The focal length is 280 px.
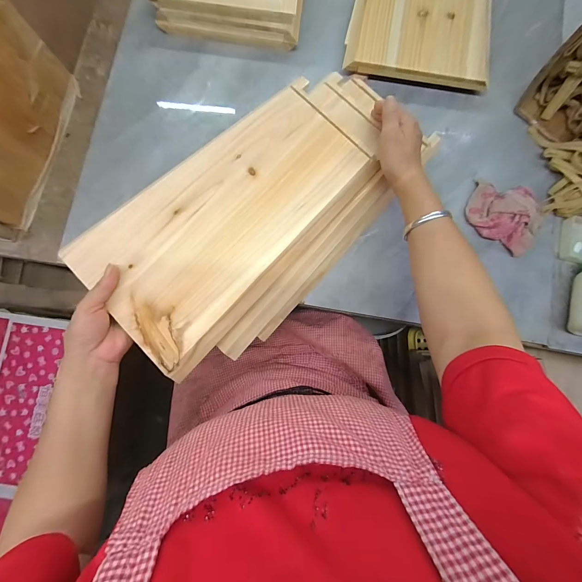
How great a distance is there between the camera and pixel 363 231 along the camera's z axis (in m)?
0.47

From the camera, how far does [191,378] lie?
0.54m

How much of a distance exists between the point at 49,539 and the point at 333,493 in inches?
9.97

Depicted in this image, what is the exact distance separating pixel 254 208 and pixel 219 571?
14.71 inches

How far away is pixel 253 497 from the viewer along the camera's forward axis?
0.667ft

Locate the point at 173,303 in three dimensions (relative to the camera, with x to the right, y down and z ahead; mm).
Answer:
(-155, 16, 377)

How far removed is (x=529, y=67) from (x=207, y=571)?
794 millimetres

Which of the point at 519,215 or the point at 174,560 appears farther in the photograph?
the point at 519,215

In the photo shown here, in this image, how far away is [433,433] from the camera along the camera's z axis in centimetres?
24.1

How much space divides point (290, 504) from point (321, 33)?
690 mm

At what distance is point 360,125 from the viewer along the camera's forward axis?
445 millimetres

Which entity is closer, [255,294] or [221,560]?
[221,560]

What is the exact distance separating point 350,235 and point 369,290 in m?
0.10

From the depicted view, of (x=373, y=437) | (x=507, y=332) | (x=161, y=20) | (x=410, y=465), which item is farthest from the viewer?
(x=161, y=20)

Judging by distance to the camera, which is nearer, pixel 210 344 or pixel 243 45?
pixel 210 344

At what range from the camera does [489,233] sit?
459 mm

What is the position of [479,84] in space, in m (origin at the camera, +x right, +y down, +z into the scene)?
(0.309, -0.339, 0.467)

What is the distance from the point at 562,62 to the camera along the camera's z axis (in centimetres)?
45.7

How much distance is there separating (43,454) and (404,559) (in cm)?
36.1

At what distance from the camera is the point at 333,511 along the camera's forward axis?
18.9 centimetres

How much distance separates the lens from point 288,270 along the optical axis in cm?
42.0

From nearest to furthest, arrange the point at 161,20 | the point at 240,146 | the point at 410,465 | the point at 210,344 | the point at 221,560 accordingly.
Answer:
the point at 221,560 < the point at 410,465 < the point at 210,344 < the point at 240,146 < the point at 161,20

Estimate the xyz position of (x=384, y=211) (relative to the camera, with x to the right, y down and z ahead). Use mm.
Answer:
(155, -132, 474)
